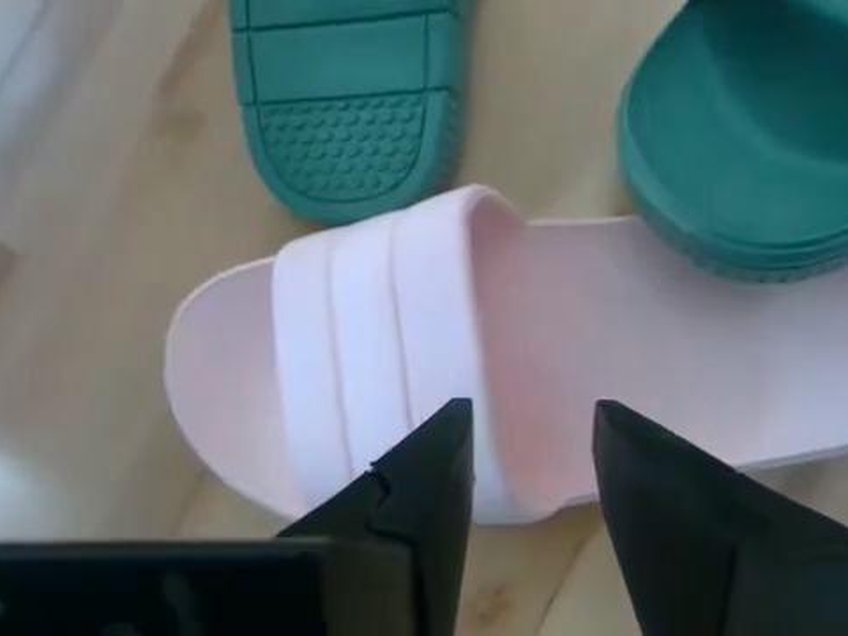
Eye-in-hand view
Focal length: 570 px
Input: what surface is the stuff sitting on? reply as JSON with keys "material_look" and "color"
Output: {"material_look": "wood", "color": "light tan"}
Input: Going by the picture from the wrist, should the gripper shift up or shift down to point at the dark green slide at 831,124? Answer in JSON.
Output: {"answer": "up"}
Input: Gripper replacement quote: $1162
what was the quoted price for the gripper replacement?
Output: $1162
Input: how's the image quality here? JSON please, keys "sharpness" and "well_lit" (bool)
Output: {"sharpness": "slightly soft", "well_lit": true}
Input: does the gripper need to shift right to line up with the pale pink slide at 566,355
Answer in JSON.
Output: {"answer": true}
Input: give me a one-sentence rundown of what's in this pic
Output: A pale pink slide sandal lies between the dark gripper fingers at the bottom of the frame, with green footwear partly in view above it.
